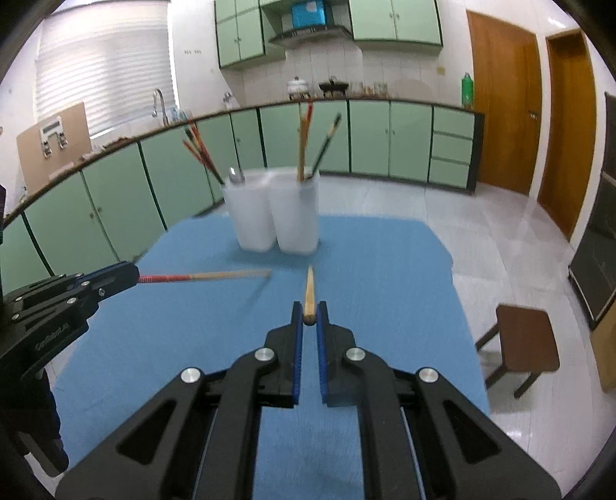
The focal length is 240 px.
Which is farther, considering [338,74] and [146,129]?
[338,74]

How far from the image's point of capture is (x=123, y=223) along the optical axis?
1114 millimetres

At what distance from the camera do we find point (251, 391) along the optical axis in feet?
0.199

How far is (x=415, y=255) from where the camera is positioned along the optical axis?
0.355 metres

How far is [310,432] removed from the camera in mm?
167

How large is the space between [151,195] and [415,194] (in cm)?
198.6

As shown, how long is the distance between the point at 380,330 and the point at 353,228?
22.5 cm

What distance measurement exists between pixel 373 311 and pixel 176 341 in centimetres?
25.4

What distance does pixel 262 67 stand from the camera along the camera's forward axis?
2.193 meters

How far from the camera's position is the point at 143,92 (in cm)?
131.6

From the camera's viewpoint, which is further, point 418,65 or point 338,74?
point 338,74

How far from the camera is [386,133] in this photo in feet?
5.796

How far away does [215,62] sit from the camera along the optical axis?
6.143 feet

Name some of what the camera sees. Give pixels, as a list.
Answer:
- brown stool [526,342]
- plain wooden chopstick [309,294]

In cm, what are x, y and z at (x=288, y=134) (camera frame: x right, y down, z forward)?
(-20.0, -115.2, 212.7)

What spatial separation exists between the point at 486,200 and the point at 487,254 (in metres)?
0.927

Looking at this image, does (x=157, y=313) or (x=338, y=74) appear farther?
(x=338, y=74)

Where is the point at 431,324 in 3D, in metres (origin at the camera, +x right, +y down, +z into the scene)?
(0.147, 0.089, 0.248)
